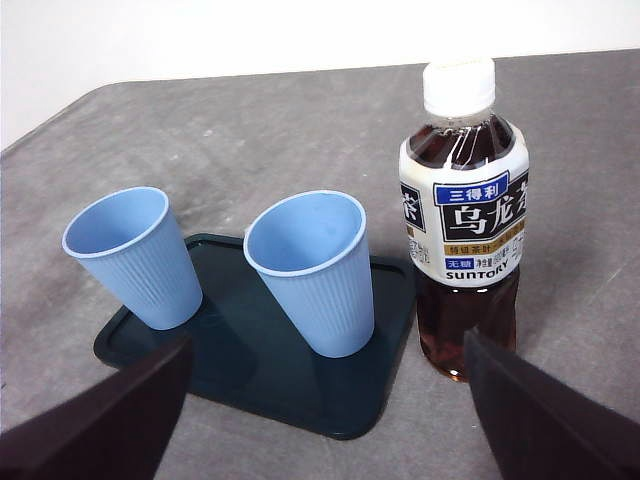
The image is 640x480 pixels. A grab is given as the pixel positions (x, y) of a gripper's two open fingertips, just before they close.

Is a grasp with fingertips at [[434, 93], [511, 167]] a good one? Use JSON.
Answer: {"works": true}

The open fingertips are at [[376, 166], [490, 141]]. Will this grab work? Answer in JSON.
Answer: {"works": false, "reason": "slips"}

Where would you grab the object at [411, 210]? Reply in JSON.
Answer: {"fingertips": [[393, 169], [510, 89]]}

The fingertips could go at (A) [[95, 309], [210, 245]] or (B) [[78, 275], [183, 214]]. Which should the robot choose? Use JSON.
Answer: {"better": "B", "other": "slips"}

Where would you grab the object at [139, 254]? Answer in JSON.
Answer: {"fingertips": [[78, 275], [181, 212]]}

